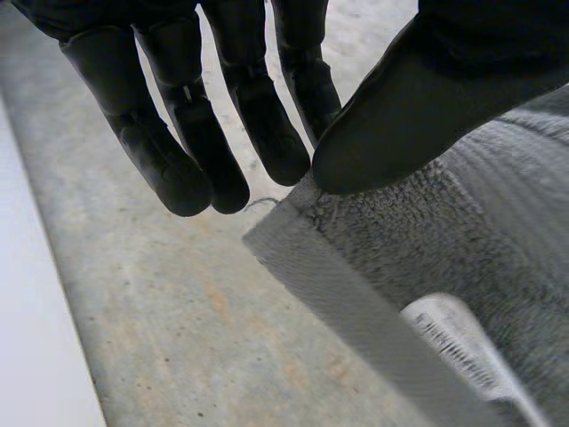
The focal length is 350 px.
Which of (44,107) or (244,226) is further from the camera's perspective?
(44,107)

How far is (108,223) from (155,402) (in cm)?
33.1

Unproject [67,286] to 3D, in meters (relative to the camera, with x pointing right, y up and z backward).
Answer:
(-0.386, -0.125, -0.612)

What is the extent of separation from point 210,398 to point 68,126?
67.4 centimetres

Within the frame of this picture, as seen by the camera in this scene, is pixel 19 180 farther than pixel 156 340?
Yes

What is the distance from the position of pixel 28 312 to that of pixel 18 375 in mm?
103

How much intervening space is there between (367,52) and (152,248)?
59.1cm

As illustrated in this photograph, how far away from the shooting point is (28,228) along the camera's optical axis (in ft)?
2.13

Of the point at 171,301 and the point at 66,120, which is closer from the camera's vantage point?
the point at 171,301

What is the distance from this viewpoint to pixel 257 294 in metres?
0.54

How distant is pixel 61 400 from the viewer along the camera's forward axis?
0.48 meters

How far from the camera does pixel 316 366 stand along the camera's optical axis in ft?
1.58

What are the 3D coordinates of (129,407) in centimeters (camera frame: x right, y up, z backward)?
(-22.9, -28.1, -50.7)

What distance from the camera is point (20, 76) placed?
2.975 feet

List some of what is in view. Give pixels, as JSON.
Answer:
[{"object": "towel", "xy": [427, 258]}, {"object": "white label", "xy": [462, 342]}]

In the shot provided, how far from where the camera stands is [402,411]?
0.44 metres

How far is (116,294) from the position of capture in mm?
589

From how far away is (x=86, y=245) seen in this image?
0.64m
